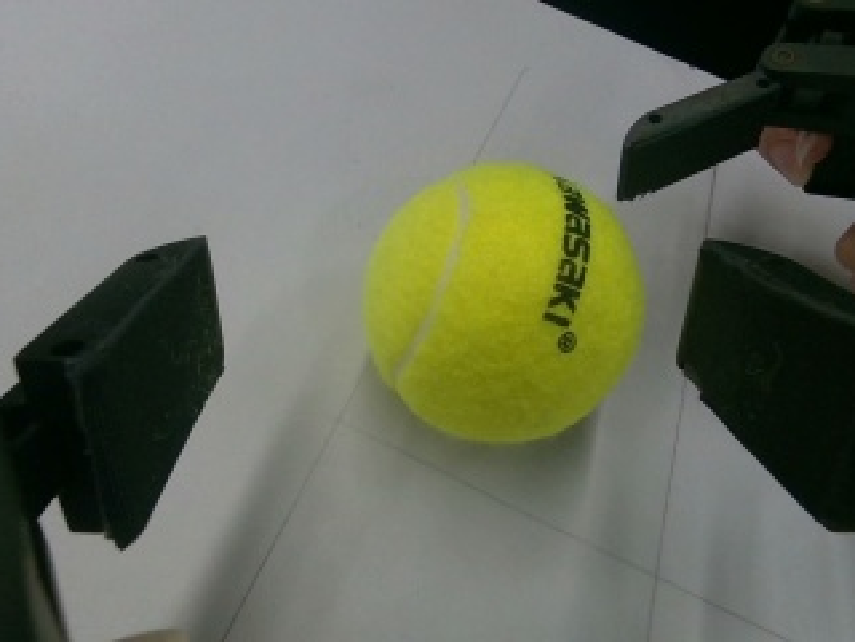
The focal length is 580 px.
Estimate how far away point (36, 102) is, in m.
0.186
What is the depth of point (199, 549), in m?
0.130
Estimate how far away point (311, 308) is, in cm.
17.0
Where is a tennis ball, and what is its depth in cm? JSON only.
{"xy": [503, 290], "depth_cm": 11.2}
